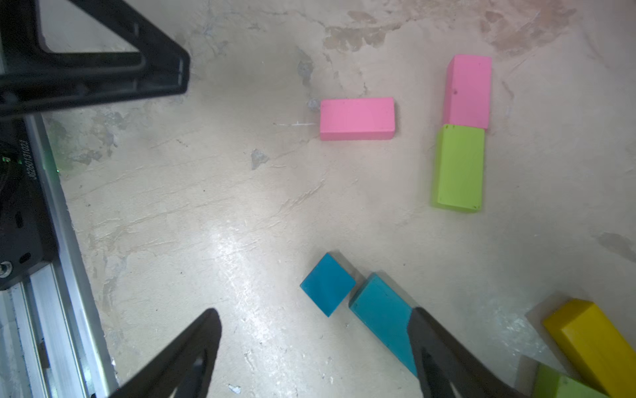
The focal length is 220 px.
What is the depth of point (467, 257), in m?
0.169
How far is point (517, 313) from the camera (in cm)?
15.8
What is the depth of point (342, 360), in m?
0.164
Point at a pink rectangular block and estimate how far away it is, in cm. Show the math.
Location: (361, 118)
Endpoints: (320, 119), (395, 118)
Span in pixels = √((395 - 320)² + (119 - 118)²) = 75 px
Actual span ≈ 6.0 cm
Distance from the camera = focal length × actual span / span in pixels = 220 × 6.0 / 75 = 17.6 cm
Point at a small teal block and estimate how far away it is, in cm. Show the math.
Location: (381, 308)
Endpoints: (379, 338), (411, 308)
Span in pixels = √((411 - 379)² + (338 - 308)²) = 44 px
Actual span ≈ 2.9 cm
Distance from the camera = focal length × actual span / span in pixels = 220 × 2.9 / 44 = 14.5 cm
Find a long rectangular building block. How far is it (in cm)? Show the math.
Location: (458, 178)
Endpoints: (455, 210), (463, 126)
Span in pixels = √((463 - 455)² + (210 - 126)²) = 84 px
Actual span ≈ 6.2 cm
Distance from the camera = focal length × actual span / span in pixels = 220 × 6.2 / 84 = 16.2 cm
